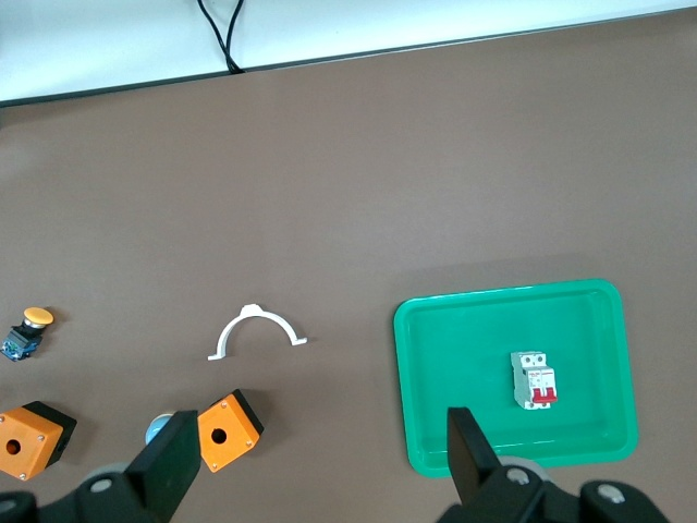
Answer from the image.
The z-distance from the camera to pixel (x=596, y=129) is 25.3 inches.
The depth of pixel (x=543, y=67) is 25.5 inches.
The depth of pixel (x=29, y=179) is 26.4 inches.
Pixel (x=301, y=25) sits 25.8 inches from the camera.
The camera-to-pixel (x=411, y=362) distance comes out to 25.0 inches.
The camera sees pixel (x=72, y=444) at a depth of 25.8 inches.
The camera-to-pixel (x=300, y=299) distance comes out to 25.6 inches.
